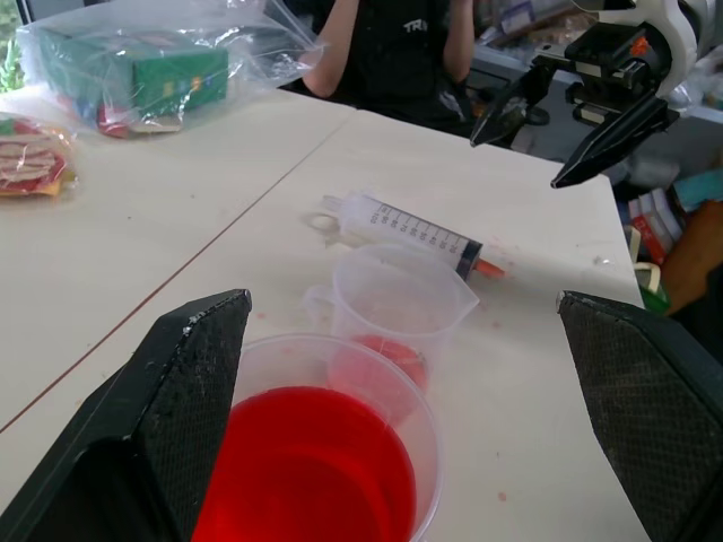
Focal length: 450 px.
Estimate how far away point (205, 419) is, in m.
0.074
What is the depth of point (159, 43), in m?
0.506
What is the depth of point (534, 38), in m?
1.343
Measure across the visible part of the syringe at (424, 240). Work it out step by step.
Actual size ≈ 17.9 cm
Endpoints: (324, 203), (499, 268)
Size in pixels = √((499 − 324)² + (268 − 203)²) = 187 px
